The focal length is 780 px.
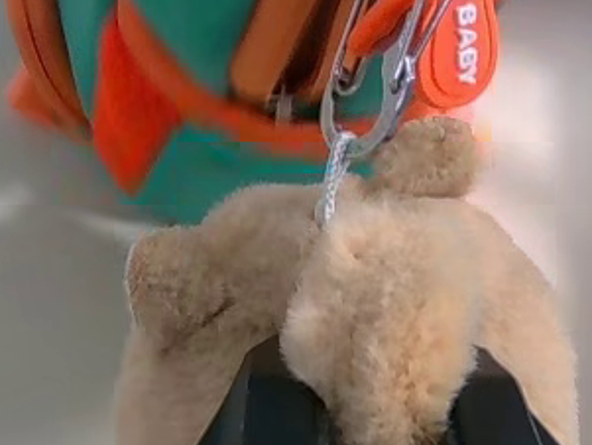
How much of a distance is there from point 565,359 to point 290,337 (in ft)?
0.11

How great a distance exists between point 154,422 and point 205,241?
26mm

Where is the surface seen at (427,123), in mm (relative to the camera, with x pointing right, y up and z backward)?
(17, 13, -105)

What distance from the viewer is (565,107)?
0.32 metres

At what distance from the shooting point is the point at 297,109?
0.15 metres

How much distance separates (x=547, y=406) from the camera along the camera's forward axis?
0.08 meters

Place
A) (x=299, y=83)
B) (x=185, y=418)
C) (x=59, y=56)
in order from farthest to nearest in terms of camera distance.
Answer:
(x=59, y=56) > (x=299, y=83) > (x=185, y=418)

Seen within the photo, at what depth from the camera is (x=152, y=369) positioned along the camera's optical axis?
0.336 ft

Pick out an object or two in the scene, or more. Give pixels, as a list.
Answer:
- zip pulls (431, 26)

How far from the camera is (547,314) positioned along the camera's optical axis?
87 mm

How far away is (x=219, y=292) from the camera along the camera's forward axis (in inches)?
4.03

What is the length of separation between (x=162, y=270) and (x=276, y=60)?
0.182 ft

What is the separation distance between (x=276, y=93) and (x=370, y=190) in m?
0.06

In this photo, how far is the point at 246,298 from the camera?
101 mm

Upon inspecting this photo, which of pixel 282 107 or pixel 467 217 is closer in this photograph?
pixel 467 217

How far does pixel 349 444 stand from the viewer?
68mm

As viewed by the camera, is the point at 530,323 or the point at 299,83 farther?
the point at 299,83

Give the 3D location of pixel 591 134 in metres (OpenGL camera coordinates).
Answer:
(0.118, 0.035, -0.313)
